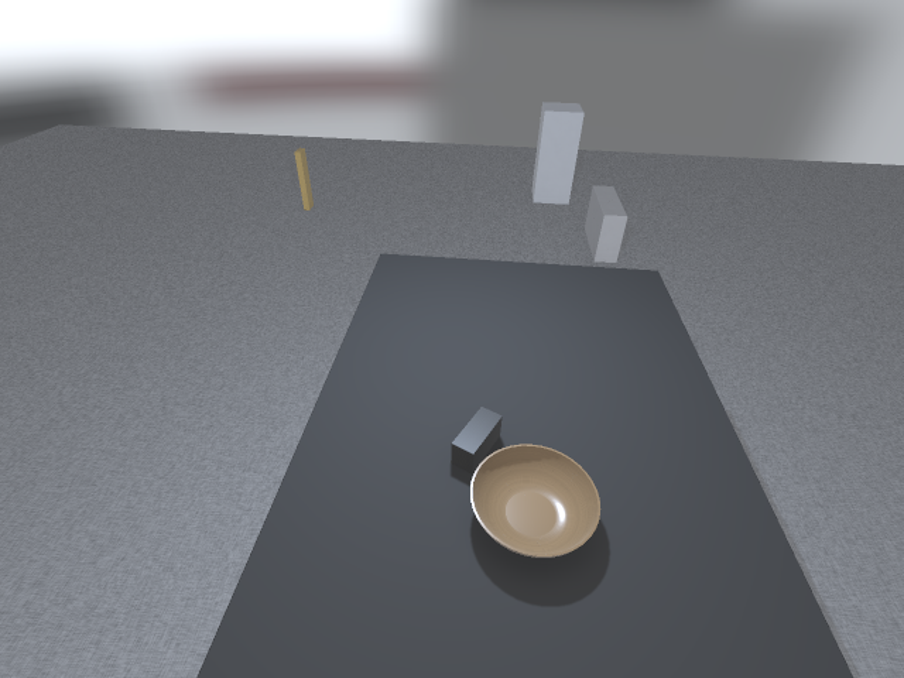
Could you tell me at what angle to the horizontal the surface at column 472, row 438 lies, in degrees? 1°.
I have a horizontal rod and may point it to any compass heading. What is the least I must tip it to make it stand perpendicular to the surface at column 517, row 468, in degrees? 46°.
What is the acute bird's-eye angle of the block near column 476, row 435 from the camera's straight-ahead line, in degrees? 31°.
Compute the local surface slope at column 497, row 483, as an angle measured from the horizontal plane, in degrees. 38°.
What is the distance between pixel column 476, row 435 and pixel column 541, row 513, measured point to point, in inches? 5.5 inches.
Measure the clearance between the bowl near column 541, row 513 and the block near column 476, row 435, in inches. 0.7 inches.
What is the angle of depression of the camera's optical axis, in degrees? 38°.
